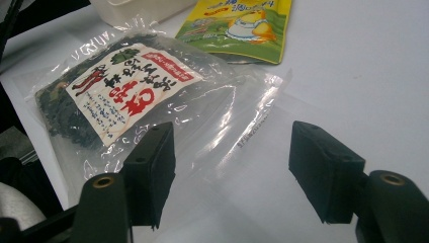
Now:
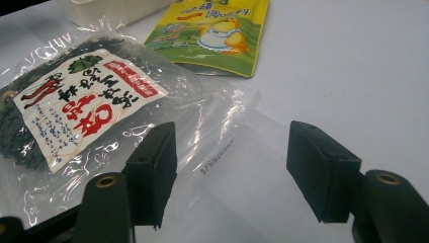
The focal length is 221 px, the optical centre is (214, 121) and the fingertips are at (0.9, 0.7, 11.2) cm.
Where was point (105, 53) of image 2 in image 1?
[142, 46]
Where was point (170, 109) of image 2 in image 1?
[206, 91]
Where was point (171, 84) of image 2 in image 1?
[205, 70]
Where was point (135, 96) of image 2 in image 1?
[173, 81]
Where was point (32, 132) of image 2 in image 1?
[85, 114]
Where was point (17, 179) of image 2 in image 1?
[76, 153]
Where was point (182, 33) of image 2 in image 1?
[211, 26]
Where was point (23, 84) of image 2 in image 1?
[73, 76]
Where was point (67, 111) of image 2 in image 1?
[113, 96]
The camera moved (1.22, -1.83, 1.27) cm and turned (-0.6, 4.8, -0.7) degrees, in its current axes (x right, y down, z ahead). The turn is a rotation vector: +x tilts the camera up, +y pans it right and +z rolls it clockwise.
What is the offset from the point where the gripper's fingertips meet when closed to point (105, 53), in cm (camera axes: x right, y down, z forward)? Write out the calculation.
Match in image 1: (142, 46)
Lens distortion: small
With the camera's turn undone = (142, 46) rotated by (0.6, -4.8, 0.7) degrees = (122, 40)
Shift in x = 122 - 105 = 17 px
Pixels from centre = 122 - 214 = -92 px
Depth = (focal length * move right - pixels from centre * move ahead) / shift = (221 * 1.22 - (-92) * 1.27) / 17 = (269.62 - (-116.84)) / 17 = 386.46 / 17 = 22.7 cm
Right of the camera = (x - centre x) * depth / focal length = (105 - 214) * 22.7 / 221 = -11.2 cm
Down from the camera = (y - centre y) * depth / focal length = (53 - 121) * 22.7 / 221 = -7.0 cm
Offset = (right, down, depth) - fingertips = (-11.2, -7.0, 22.7) - (0.9, 0.7, 11.2) = (-12.1, -7.7, 11.5) cm
Would the fingertips close on that exact spot? no
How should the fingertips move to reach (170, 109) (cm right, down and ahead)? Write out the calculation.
Match in image 1: (206, 91)
Lens distortion: small
With the camera's turn undone = (206, 91) rotated by (0.6, -4.8, 0.7) degrees = (188, 88)
Shift in y = 88 - 109 = -21 px
Pixels from centre = 88 - 121 = -33 px
Depth = (focal length * move down - pixels from centre * move ahead) / shift = (221 * (-1.83) - (-33) * 1.27) / (-21) = (-404.43 - (-41.91)) / (-21) = -362.52 / (-21) = 17.3 cm
Right of the camera = (x - centre x) * depth / focal length = (170 - 214) * 17.3 / 221 = -3.4 cm
Down from the camera = (y - centre y) * depth / focal length = (109 - 121) * 17.3 / 221 = -0.9 cm
Offset = (right, down, depth) - fingertips = (-3.4, -0.9, 17.3) - (0.9, 0.7, 11.2) = (-4.3, -1.6, 6.1) cm
Would the fingertips close on that exact spot? no
